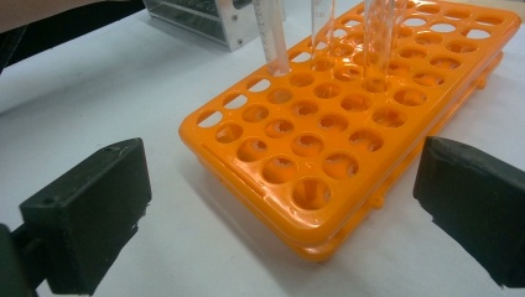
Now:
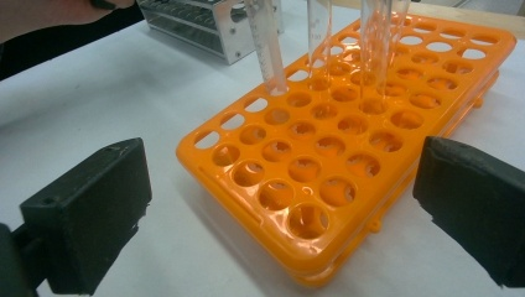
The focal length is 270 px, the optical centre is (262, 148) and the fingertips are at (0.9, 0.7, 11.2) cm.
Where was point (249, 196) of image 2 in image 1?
[252, 170]
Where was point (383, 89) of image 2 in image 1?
[386, 69]
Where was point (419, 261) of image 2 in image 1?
[421, 237]
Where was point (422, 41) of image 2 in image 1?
[426, 22]
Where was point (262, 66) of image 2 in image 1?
[265, 47]
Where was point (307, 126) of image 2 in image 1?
[310, 106]
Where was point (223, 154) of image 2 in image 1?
[226, 131]
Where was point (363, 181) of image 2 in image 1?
[366, 155]
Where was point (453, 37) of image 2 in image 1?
[457, 18]
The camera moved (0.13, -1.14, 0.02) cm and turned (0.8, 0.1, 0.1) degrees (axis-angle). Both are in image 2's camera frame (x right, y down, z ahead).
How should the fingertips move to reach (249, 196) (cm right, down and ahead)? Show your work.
In image 1: (252, 170)
Lens distortion: small
Corrected for the turn = (252, 170) rotated by (-0.8, -0.1, -0.1) degrees = (252, 174)
Disparity in y = 174 - 196 = -22 px
Pixels from centre = 174 - 148 = 26 px
Depth = (focal length * move down - pixels from centre * move ahead) / disparity = (270 * (-1.14) - 26 * 0.02) / (-22) = (-307.8 - 0.52) / (-22) = -308.32 / (-22) = 14.0 cm
Right of the camera = (x - centre x) * depth / focal length = (249 - 262) * 14.0 / 270 = -0.7 cm
Down from the camera = (y - centre y) * depth / focal length = (196 - 148) * 14.0 / 270 = 2.5 cm
From the fingertips = (right, down, depth) - fingertips = (-0.7, 2.5, 14.0) - (0.9, 0.7, 11.2) = (-1.6, 1.8, 2.8) cm
Between the fingers? no
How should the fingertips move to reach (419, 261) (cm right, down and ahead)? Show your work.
In image 1: (421, 237)
Lens distortion: small
Corrected for the turn = (421, 237) rotated by (-0.8, -0.1, -0.1) degrees = (421, 241)
Disparity in y = 241 - 261 = -20 px
Pixels from centre = 241 - 148 = 93 px
Depth = (focal length * move down - pixels from centre * move ahead) / disparity = (270 * (-1.14) - 93 * 0.02) / (-20) = (-307.8 - 1.86) / (-20) = -309.66 / (-20) = 15.5 cm
Right of the camera = (x - centre x) * depth / focal length = (419 - 262) * 15.5 / 270 = 9.0 cm
Down from the camera = (y - centre y) * depth / focal length = (261 - 148) * 15.5 / 270 = 6.5 cm
From the fingertips = (right, down, depth) - fingertips = (9.0, 6.5, 15.5) - (0.9, 0.7, 11.2) = (8.1, 5.8, 4.3) cm
Between the fingers? no
